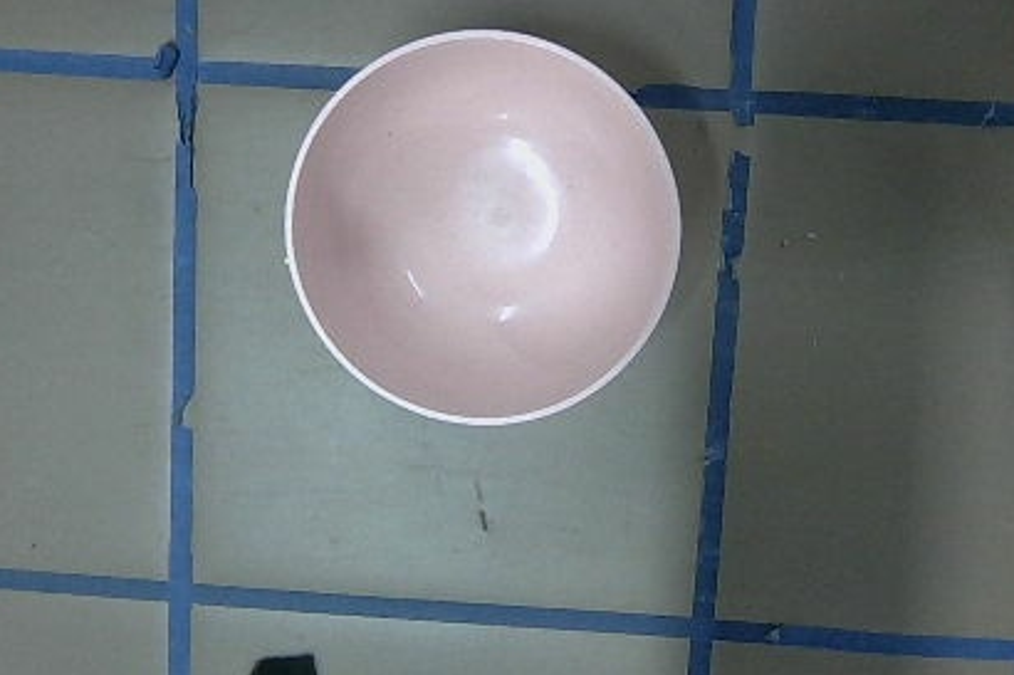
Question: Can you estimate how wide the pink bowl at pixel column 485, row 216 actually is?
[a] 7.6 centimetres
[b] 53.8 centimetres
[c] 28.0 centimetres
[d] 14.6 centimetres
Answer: [d] 14.6 centimetres

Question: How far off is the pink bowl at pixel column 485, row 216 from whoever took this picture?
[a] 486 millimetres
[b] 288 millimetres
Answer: [a] 486 millimetres

